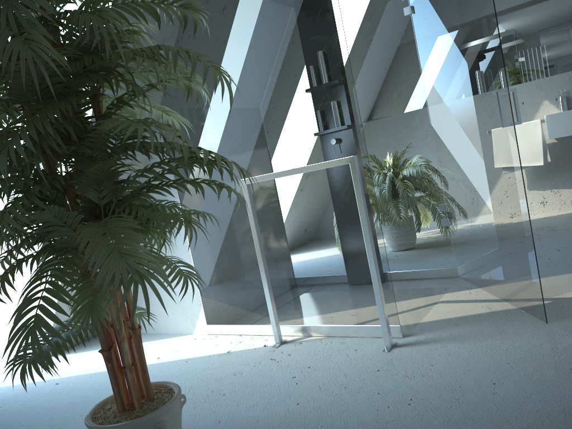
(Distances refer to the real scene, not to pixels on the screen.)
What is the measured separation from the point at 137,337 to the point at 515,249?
1.69 metres

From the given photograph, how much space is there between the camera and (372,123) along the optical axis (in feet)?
10.6

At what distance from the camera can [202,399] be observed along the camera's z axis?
2.05 metres

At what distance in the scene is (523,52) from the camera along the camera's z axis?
180 inches

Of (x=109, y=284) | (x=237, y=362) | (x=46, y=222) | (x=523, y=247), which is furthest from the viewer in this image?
(x=237, y=362)

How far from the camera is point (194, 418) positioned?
1895 mm

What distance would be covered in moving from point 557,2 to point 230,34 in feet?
11.1

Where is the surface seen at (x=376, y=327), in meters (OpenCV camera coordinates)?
(0.43, 0.53, 2.34)

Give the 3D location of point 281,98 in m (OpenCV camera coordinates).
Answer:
(-0.02, -0.56, 2.40)

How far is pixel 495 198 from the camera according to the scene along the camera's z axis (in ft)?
7.69

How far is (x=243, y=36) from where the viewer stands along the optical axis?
2457 millimetres

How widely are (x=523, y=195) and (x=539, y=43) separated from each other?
10.2ft

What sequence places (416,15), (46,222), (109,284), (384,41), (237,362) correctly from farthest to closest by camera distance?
1. (384,41)
2. (416,15)
3. (237,362)
4. (46,222)
5. (109,284)

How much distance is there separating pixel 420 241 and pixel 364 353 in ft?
3.99

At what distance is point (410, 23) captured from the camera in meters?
2.99

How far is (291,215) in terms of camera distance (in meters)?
2.49

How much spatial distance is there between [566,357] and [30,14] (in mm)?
1948

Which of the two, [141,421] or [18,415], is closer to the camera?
[141,421]

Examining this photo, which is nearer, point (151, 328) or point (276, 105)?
point (276, 105)

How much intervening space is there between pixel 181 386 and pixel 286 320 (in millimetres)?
652

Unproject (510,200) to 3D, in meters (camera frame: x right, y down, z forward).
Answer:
(1.00, -0.06, 2.20)

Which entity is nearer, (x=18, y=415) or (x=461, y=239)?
(x=18, y=415)

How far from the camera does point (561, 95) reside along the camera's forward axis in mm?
4317
